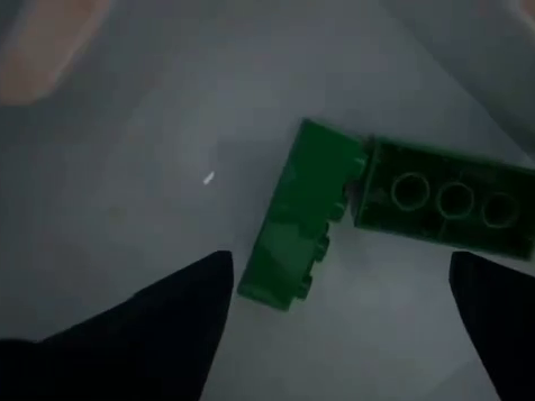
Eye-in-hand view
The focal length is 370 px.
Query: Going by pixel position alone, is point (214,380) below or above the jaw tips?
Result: In the frame, point (214,380) is below the jaw tips.
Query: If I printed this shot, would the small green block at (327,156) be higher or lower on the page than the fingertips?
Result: In the shot, the small green block at (327,156) appears higher than the fingertips.
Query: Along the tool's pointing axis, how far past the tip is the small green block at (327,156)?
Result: I'd say 0.6 inches.
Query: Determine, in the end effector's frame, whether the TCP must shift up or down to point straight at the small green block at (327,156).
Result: Move the gripper up.
